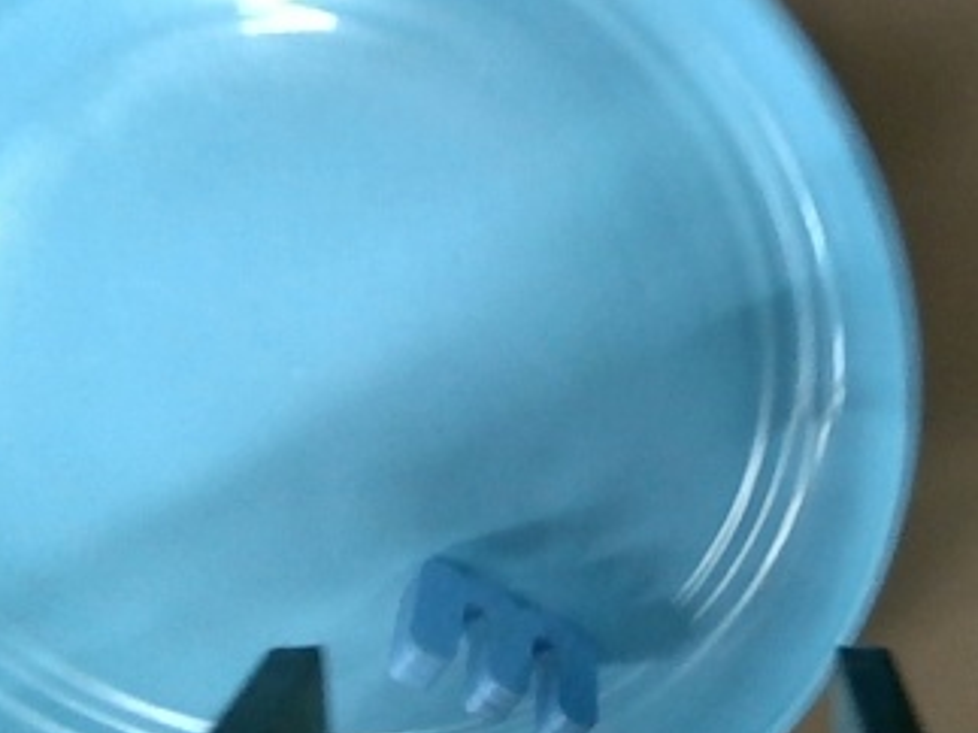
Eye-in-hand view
Distance from the fingertips to the blue plate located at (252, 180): 9 cm.
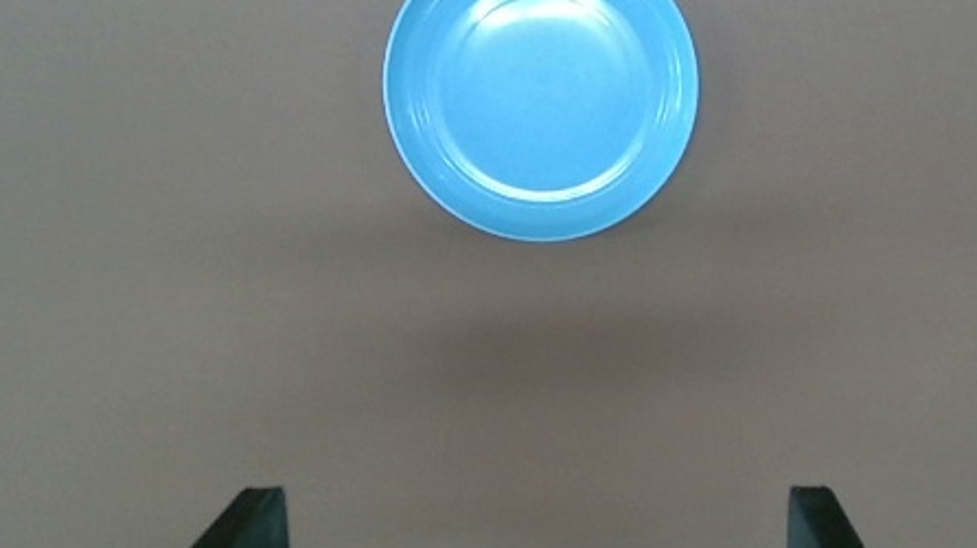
Distance from the fingertips to the blue plate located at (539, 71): 41 cm.
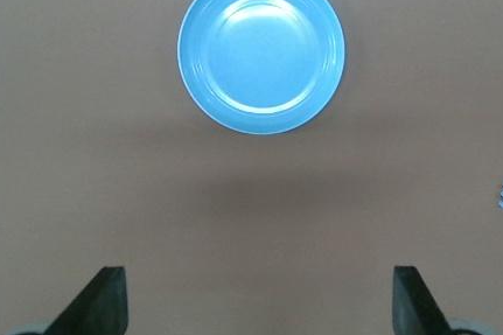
Distance from the fingertips to the blue plate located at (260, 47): 41 cm.
